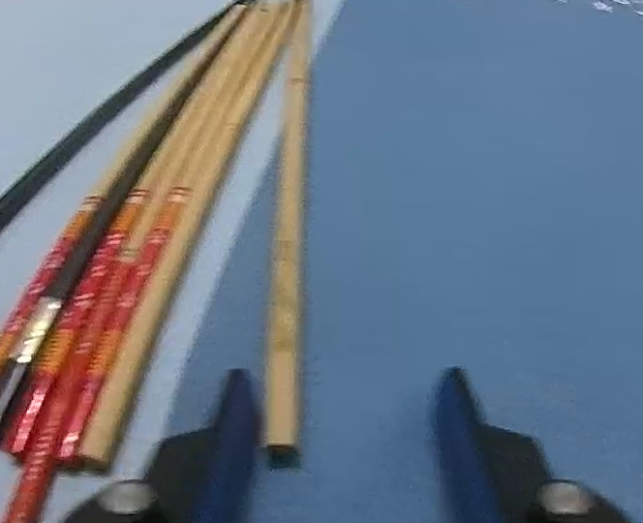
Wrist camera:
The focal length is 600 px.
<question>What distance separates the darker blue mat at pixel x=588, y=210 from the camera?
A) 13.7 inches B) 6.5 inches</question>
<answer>B) 6.5 inches</answer>
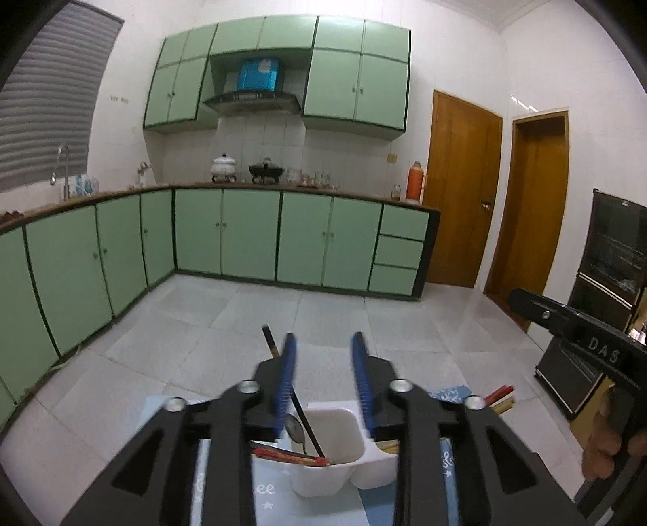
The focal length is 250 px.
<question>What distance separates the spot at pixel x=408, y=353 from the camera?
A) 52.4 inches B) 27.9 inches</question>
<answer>A) 52.4 inches</answer>
